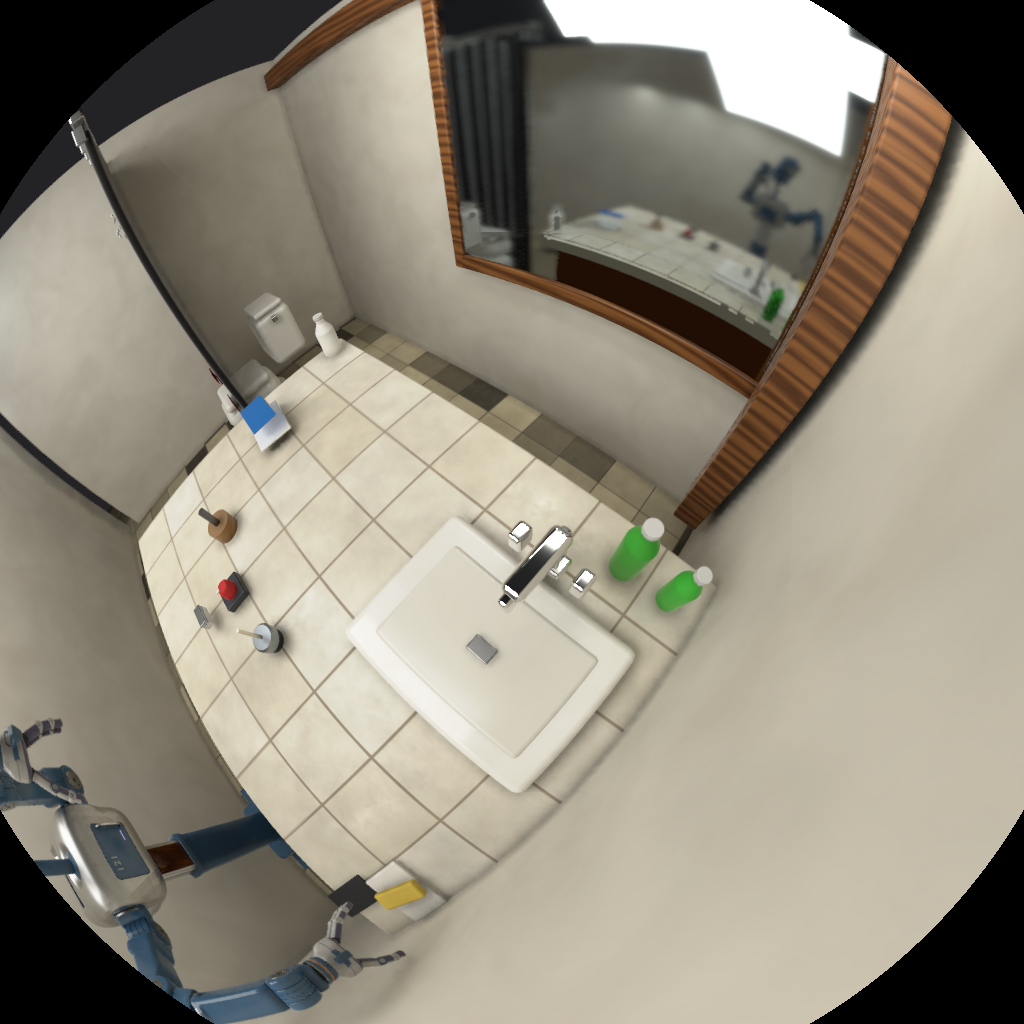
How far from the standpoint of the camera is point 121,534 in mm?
1767

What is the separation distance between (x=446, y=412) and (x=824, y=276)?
1.133 metres

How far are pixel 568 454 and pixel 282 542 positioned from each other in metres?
1.594

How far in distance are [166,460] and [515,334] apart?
3078mm

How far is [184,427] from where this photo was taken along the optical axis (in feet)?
6.798

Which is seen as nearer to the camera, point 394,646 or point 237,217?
point 394,646

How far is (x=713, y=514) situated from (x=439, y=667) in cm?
139.8

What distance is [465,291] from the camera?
1.755 meters

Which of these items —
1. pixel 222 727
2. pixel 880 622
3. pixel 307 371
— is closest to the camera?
pixel 880 622

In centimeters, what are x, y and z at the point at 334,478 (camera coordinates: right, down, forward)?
(-54.4, -10.3, 100.0)

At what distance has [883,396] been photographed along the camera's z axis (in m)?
0.347

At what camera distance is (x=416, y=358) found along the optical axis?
8.279 ft

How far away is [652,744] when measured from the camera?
499 mm

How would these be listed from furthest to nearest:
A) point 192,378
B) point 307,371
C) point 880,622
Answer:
point 192,378 > point 307,371 > point 880,622

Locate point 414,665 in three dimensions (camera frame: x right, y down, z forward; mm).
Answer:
(-213, 335, 710)

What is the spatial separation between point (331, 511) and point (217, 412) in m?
2.609

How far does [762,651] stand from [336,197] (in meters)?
3.161

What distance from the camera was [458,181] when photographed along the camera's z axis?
1.086 meters

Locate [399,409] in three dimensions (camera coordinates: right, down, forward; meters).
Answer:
(-0.372, -0.339, 1.109)

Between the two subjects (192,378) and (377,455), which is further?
(192,378)

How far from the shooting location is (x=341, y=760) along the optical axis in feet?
2.127

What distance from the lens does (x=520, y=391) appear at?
7.150ft
